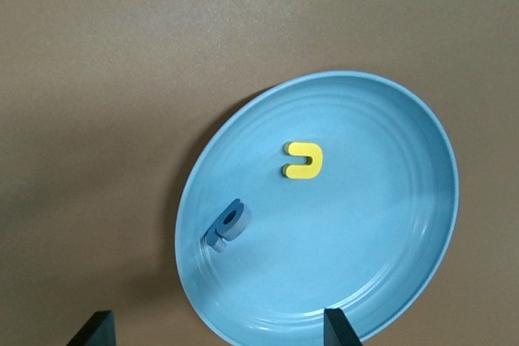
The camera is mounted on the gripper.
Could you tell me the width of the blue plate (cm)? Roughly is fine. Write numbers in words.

nineteen centimetres

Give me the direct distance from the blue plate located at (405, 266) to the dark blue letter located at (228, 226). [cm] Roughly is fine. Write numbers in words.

fifteen centimetres

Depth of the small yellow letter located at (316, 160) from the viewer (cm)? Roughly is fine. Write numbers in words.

twenty-three centimetres

